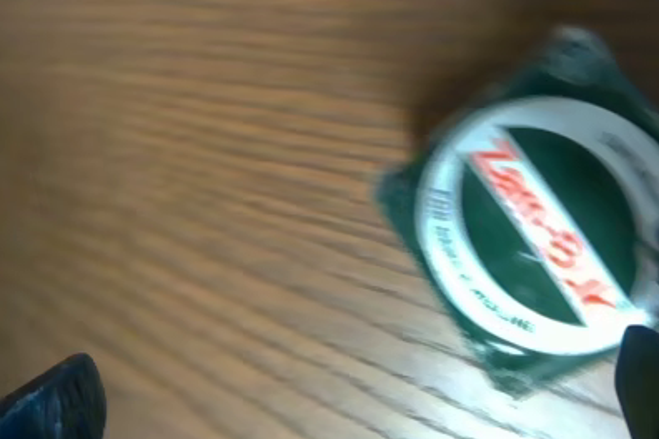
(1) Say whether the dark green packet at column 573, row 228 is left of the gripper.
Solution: no
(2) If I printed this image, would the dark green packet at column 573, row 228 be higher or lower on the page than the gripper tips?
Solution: higher
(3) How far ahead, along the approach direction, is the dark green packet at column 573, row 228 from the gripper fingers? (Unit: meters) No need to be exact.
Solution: 0.03
